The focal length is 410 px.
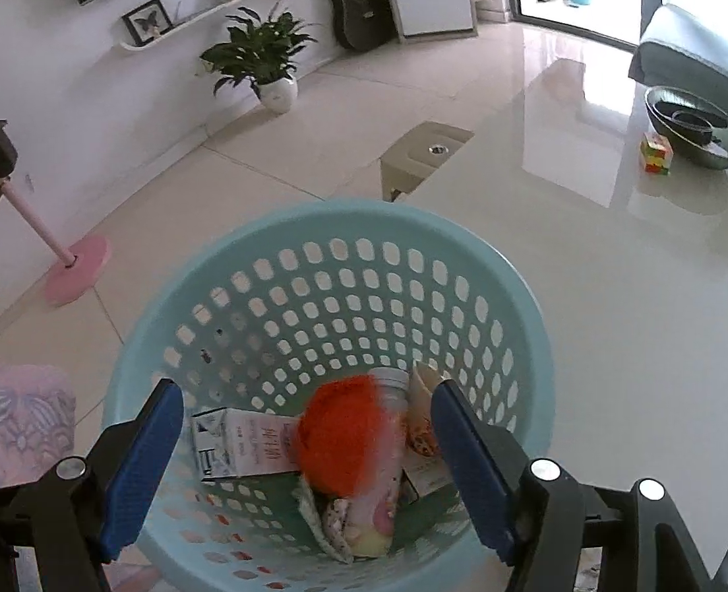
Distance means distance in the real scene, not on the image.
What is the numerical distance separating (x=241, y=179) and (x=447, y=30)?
1.58 m

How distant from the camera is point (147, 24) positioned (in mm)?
1221

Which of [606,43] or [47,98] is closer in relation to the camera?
[47,98]

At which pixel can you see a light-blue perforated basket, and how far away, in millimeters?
(312, 214), 283 millimeters

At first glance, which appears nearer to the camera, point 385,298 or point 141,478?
point 141,478

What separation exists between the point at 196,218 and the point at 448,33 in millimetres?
1812

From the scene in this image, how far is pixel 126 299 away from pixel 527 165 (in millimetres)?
1226

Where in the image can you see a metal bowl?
[697, 125]

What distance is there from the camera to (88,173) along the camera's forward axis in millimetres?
1380

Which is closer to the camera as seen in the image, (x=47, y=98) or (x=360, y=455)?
(x=360, y=455)

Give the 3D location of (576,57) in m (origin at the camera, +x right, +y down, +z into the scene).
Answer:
(1.194, -1.251, 1.701)

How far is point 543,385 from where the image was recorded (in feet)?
0.59

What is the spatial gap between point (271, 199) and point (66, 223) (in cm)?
96.7

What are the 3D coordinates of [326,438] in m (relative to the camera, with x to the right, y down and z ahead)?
(-0.029, 0.119, 0.323)

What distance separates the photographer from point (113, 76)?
1.25 metres

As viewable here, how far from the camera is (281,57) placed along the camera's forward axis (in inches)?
59.30

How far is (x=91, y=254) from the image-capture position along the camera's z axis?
1.36m

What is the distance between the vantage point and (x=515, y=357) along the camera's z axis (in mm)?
212

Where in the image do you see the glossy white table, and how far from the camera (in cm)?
(608, 252), 48.5 cm

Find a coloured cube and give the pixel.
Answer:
(655, 154)

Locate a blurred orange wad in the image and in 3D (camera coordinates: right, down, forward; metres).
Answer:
(344,440), at (-0.014, 0.119, 0.320)

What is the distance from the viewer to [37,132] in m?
1.12

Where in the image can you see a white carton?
(239, 440)
